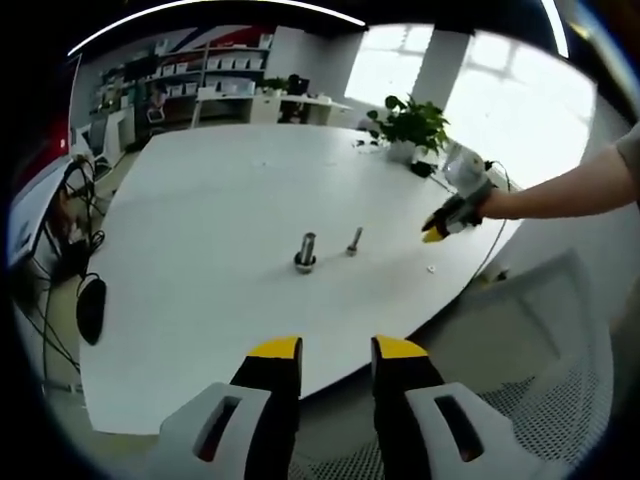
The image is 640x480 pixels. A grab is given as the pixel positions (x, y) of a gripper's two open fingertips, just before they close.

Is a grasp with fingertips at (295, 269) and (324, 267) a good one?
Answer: No

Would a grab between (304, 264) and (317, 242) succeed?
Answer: Yes

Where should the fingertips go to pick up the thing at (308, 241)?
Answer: [[293, 252], [320, 251]]

